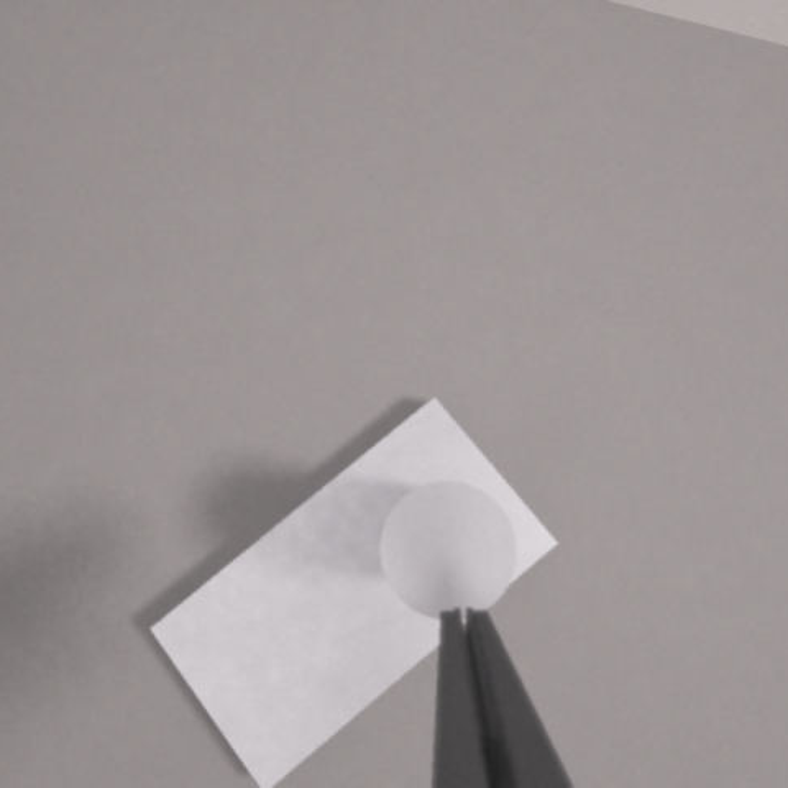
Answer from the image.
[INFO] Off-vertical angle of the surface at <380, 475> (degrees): 90 deg
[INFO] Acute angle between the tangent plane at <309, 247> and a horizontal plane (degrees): 0 deg
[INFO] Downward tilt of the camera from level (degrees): 80 deg
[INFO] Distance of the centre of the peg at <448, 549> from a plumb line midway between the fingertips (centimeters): 1 cm
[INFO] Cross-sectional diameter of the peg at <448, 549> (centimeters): 3 cm
